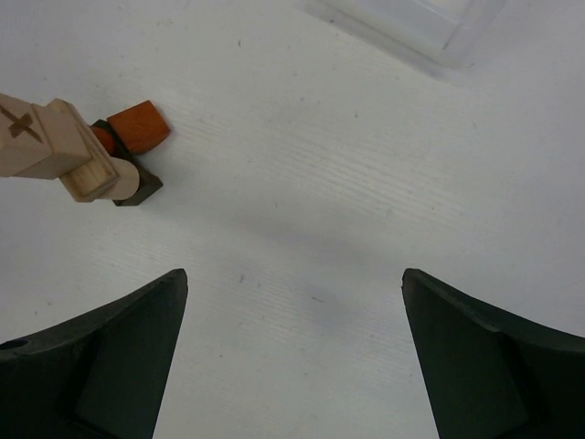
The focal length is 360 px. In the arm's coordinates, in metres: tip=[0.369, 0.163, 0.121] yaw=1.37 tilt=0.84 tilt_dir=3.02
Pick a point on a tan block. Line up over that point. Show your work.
Tan block: at (25, 146)
Where the gripper would land: (313, 240)
Error right in the picture: about -0.131 m
Error up in the picture: about 0.054 m
Picture right, in the arm's axes = (cos(yaw), sin(yaw)) = (cos(1.37), sin(1.37)) = (0.199, 0.980)
Picture up, in the arm's axes = (-sin(yaw), cos(yaw)) = (-0.980, 0.199)
Move = error right * picture right + error up * picture up = -0.131 * (0.199, 0.980) + 0.054 * (-0.980, 0.199) = (-0.079, -0.118) m
New position = tip + move = (0.369, 0.163) + (-0.079, -0.118) = (0.290, 0.045) m
Distance to move = sqrt((-0.079)^2 + (-0.118)^2) = 0.142 m
Lined up to begin with (within 0.02 m)? 0.142 >= 0.02, so no
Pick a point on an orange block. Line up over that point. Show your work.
Orange block: at (141, 127)
Where the gripper would land: (313, 240)
Error right in the picture: about -0.129 m
Error up in the picture: about 0.086 m
Picture right, in the arm's axes = (cos(yaw), sin(yaw)) = (cos(1.37), sin(1.37)) = (0.199, 0.980)
Picture up, in the arm's axes = (-sin(yaw), cos(yaw)) = (-0.980, 0.199)
Move = error right * picture right + error up * picture up = -0.129 * (0.199, 0.980) + 0.086 * (-0.980, 0.199) = (-0.110, -0.109) m
New position = tip + move = (0.369, 0.163) + (-0.110, -0.109) = (0.259, 0.054) m
Distance to move = sqrt((-0.110)^2 + (-0.109)^2) = 0.155 m
Lined up to begin with (within 0.02 m)? 0.155 >= 0.02, so no
